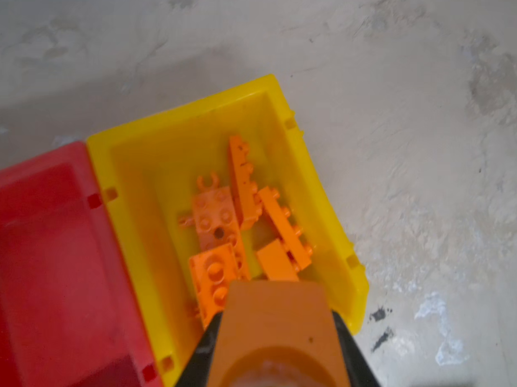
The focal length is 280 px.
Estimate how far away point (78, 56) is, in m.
0.249
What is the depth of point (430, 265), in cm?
25.8
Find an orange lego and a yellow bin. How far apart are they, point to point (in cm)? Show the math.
Orange lego: pixel (279, 212), depth: about 21.2 cm
Yellow bin: pixel (151, 155), depth: about 19.7 cm
Gap in the image plane: about 9.8 cm
Depth gap = 21.2 - 19.7 = 1.5 cm
Total distance = sqrt(gap in the image plane^2 + depth gap^2) = sqrt(9.8^2 + 1.5^2) = 9.9 cm
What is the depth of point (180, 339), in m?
0.158
